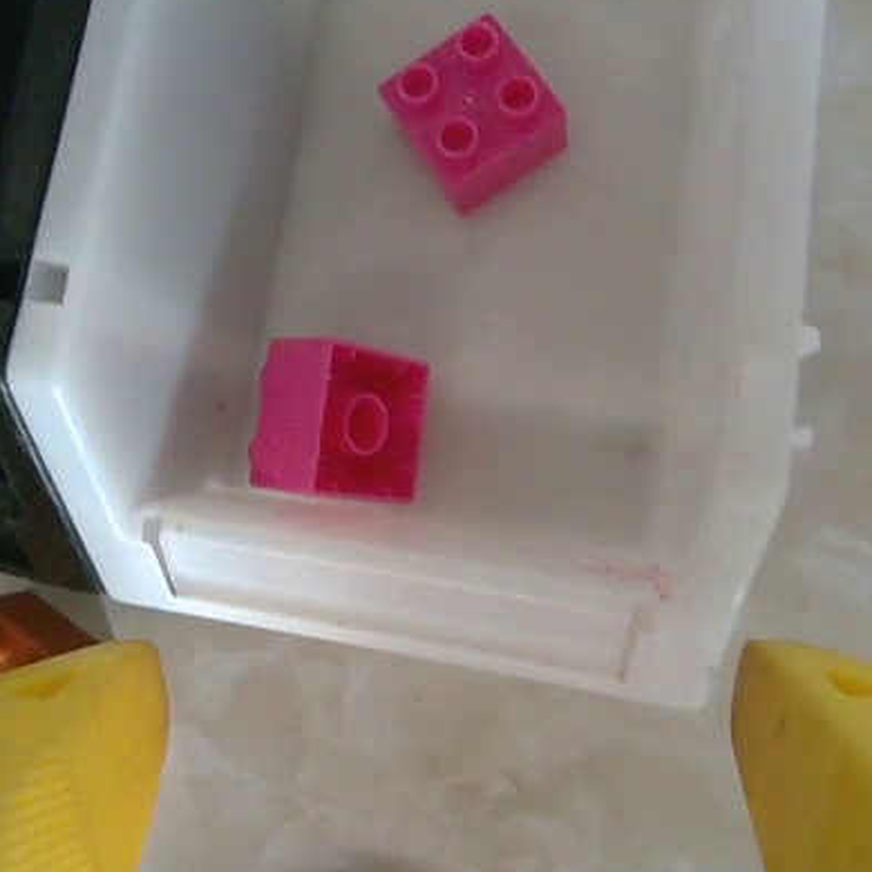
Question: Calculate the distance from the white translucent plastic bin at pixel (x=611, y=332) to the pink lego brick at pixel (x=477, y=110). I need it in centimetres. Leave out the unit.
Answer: 5.9

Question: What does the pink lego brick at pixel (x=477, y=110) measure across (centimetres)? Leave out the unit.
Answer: 3.2

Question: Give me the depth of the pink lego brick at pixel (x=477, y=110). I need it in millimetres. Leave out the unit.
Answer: 196

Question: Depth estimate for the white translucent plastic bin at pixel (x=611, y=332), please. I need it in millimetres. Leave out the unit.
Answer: 205

